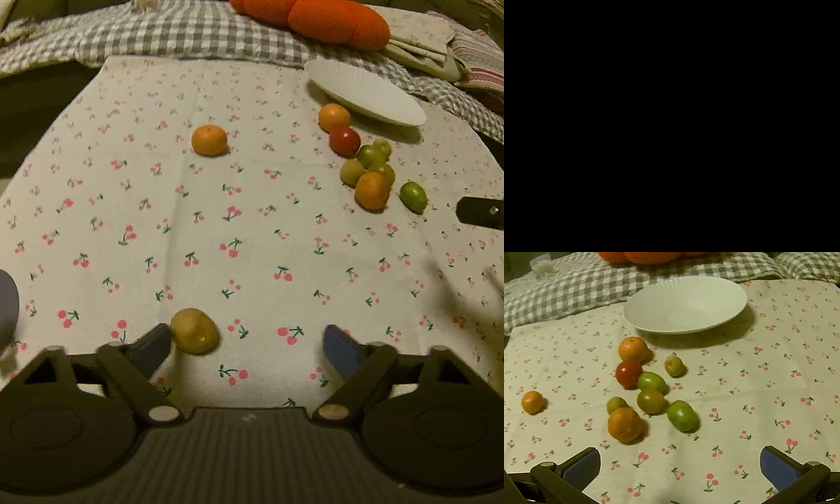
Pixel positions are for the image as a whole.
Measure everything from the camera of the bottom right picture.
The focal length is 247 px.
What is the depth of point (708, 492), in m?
0.208
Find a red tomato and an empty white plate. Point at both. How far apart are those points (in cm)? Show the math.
Red tomato: pixel (628, 373), depth ≈ 31.0 cm
Empty white plate: pixel (685, 303), depth ≈ 45.7 cm
Difference across the image ≈ 16.4 cm
Depth difference = 45.7 − 31.0 = 14.7 cm
Straight-line distance = √(difference across the image² + depth difference²) = √(16.4² + 14.7²) = 22.0 cm
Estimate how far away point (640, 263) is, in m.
0.495
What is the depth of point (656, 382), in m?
0.298
